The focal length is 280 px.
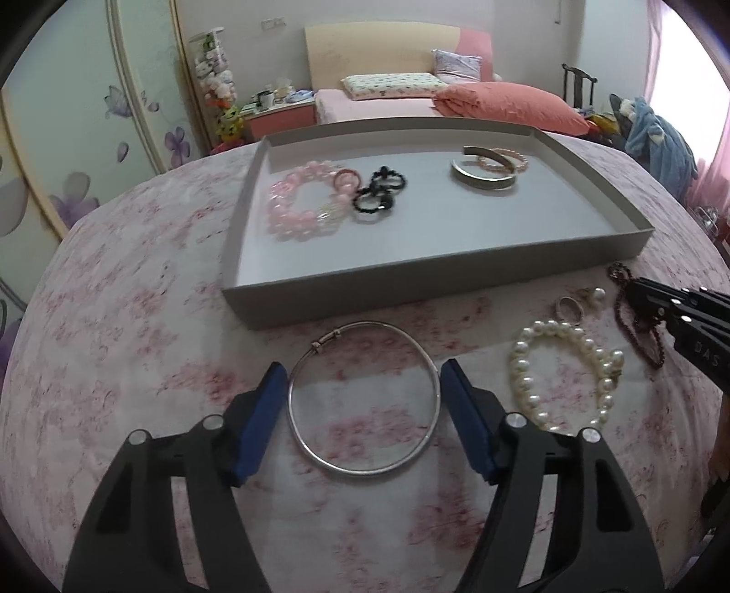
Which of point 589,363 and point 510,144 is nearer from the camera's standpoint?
point 589,363

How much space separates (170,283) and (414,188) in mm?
203

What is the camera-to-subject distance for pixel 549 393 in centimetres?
11.1

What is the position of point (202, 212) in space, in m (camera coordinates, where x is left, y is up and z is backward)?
(0.150, 0.078, -0.221)

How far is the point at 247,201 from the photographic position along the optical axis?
0.17 m

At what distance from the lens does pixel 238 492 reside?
0.09m

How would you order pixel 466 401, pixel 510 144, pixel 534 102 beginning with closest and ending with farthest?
pixel 466 401 < pixel 510 144 < pixel 534 102

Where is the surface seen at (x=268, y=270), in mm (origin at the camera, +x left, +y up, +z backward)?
(59, 16, -165)

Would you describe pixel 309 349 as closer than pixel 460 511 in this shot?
No

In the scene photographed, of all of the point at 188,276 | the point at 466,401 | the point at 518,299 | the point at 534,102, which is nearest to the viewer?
the point at 466,401

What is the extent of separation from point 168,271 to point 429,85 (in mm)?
1876

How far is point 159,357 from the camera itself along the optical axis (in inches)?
5.19

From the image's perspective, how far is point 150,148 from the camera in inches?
37.90

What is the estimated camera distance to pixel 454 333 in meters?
0.14

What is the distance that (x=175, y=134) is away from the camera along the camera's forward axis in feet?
3.96

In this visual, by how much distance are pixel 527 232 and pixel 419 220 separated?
0.08 metres

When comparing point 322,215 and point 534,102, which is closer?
point 322,215

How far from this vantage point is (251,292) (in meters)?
0.12

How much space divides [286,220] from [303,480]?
0.519ft

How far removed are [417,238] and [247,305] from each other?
113mm

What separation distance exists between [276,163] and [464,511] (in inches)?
11.92

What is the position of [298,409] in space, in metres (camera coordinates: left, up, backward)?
(0.030, -0.051, -0.116)

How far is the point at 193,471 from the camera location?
5.0 cm
